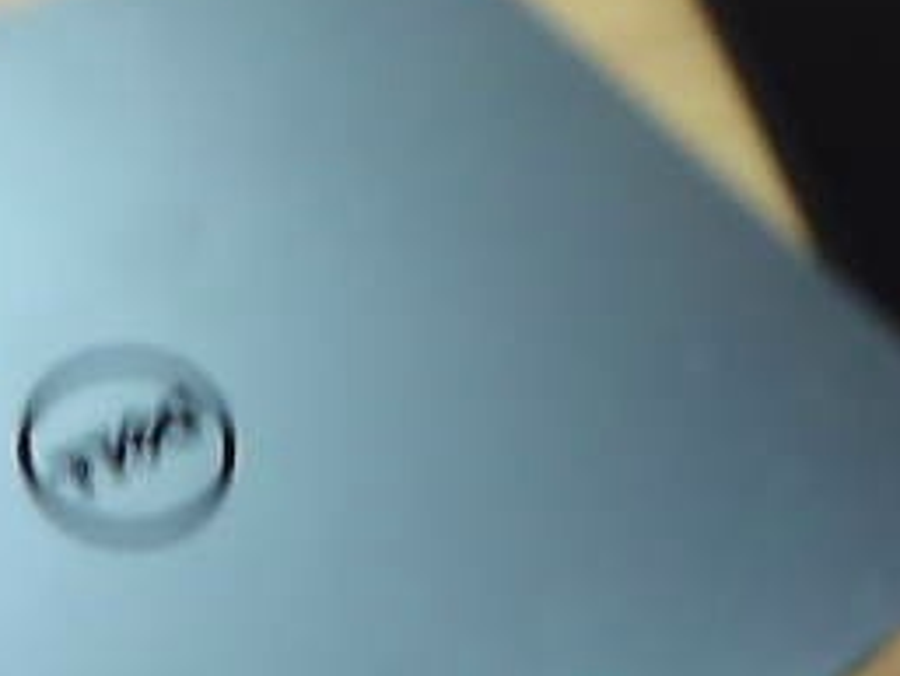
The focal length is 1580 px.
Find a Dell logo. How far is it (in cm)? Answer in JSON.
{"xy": [127, 446], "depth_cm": 29.7}
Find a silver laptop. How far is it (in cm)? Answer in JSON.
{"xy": [187, 401], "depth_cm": 30.6}
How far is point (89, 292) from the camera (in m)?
0.317
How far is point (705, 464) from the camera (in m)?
0.324
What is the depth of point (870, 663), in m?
0.307
